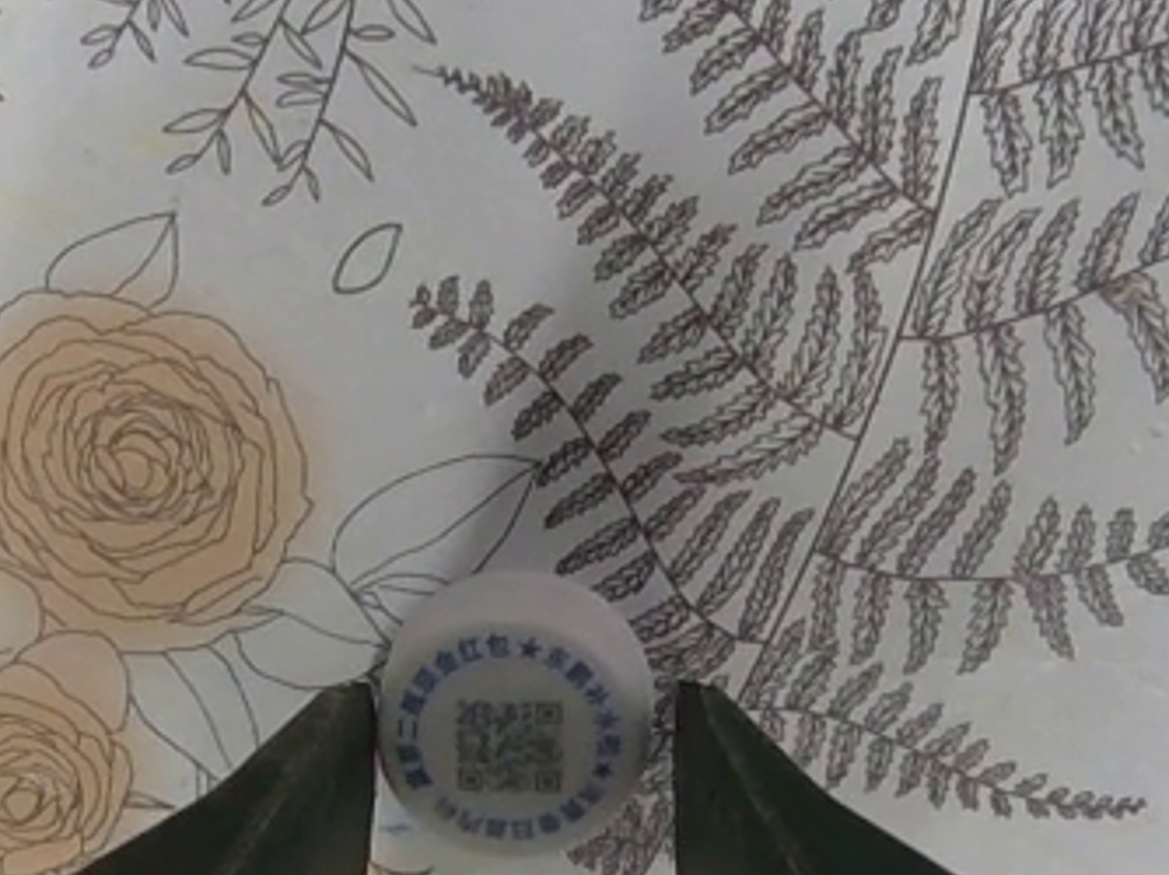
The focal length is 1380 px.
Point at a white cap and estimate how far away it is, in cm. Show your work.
Pixel: (519, 691)
Edges: (516, 575), (516, 852)
Size in pixels = 852 − 575 = 277 px
Real size ≈ 3.0 cm
Distance from the camera = focal length × real size / size in pixels = 1380 × 3.0 / 277 = 14.9 cm
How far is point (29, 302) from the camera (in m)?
0.146
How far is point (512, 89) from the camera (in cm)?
13.7
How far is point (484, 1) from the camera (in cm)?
13.5
